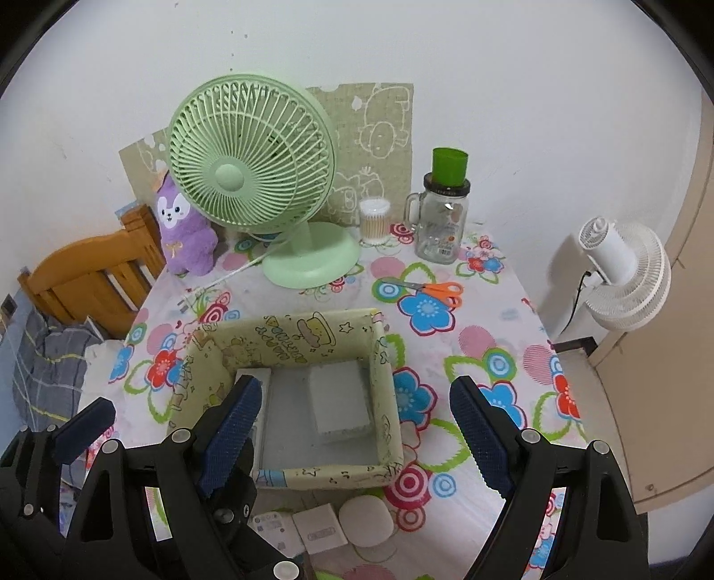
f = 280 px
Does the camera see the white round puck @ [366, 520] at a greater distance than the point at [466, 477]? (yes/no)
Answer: no
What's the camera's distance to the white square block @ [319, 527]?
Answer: 18.8 centimetres
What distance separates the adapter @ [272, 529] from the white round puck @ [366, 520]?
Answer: 8.6 centimetres
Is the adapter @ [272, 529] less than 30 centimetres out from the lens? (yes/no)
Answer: yes
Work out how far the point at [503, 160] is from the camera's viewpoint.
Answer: 43.9 centimetres
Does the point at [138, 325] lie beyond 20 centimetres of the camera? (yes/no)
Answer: yes
